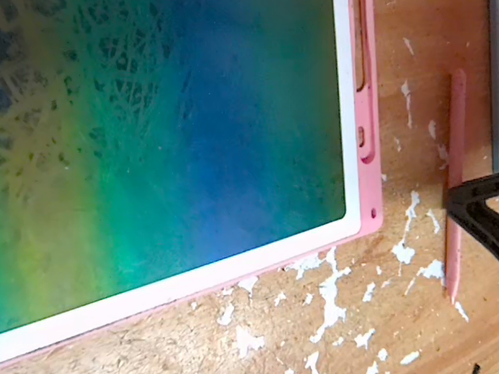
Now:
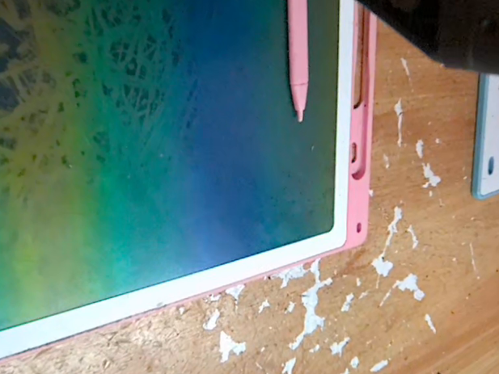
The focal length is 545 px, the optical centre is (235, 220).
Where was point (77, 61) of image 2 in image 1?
[67, 59]
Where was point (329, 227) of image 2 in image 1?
[342, 214]
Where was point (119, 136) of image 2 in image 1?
[115, 131]
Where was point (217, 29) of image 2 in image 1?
[207, 19]
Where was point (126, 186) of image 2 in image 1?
[126, 180]
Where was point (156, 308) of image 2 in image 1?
[167, 303]
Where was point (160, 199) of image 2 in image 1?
[162, 193]
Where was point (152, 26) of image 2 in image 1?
[140, 20]
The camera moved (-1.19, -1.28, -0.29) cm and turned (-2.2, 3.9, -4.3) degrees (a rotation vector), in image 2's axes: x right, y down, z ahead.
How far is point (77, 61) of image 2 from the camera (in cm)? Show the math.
Same point in image 1: (67, 59)
Lens distortion: small, but non-square pixels can throw off triangulation
Estimated depth ≈ 17.5 cm
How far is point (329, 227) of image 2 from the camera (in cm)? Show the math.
Same point in image 1: (342, 214)
Lens distortion: small
Without the rotation = (342, 214) rotated by (2.2, -3.9, 4.3) degrees = (305, 200)
Parallax in y = 200 - 227 = -27 px
Pixels from centre = 200 - 220 = -20 px
Depth = (focal length * move down - pixels from centre * move ahead) / parallax = (545 * (-1.28) - (-20) * (-0.29)) / (-27) = (-697.6 - 5.8) / (-27) = -703.4 / (-27) = 26.1 cm
